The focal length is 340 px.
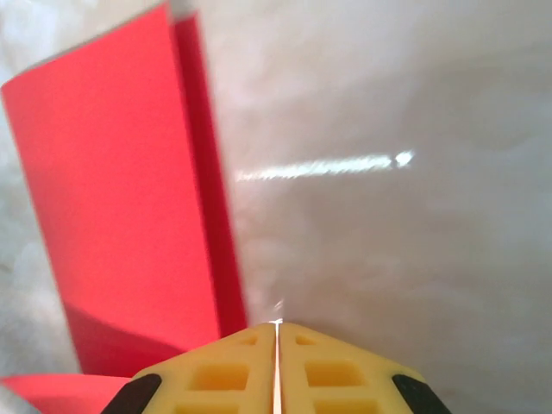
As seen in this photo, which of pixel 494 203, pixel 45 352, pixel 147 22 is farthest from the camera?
pixel 45 352

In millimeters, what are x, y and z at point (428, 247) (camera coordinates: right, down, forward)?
(33, 8, 72)

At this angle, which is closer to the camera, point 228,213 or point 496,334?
point 496,334

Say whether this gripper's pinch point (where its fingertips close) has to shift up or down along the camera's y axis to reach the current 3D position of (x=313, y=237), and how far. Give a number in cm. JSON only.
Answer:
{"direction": "up", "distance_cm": 2.9}

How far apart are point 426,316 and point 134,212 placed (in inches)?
3.57

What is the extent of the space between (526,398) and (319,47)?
86 millimetres

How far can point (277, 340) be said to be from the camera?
8.2 centimetres

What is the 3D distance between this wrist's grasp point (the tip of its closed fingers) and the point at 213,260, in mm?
29

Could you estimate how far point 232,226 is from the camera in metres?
0.094

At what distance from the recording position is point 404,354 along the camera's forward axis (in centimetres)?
8.0

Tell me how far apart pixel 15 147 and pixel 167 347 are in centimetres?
10.0

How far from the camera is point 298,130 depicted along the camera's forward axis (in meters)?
0.080

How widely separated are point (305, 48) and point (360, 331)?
6.8 centimetres

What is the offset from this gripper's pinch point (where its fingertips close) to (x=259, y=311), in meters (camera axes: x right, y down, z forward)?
(-0.006, -0.006, 0.004)

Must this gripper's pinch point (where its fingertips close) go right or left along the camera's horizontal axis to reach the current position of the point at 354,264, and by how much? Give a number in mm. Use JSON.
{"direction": "right", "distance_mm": 18}

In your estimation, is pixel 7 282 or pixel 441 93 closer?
pixel 441 93

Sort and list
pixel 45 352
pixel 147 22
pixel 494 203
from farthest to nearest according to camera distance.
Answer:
pixel 45 352 → pixel 147 22 → pixel 494 203

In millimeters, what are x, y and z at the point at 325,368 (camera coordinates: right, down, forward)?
(10, 33, 70)

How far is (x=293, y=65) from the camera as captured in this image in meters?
0.077

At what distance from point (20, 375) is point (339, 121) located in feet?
0.680

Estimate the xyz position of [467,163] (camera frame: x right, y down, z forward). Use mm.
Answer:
(37, -9, 66)

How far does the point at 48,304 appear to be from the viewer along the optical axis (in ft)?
0.492

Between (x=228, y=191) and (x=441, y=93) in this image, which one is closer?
(x=441, y=93)

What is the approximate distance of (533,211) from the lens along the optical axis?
2.46 inches

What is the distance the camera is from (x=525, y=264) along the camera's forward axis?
6.5 centimetres

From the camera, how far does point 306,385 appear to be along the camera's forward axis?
0.060 metres

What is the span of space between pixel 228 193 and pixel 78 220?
7.0 centimetres
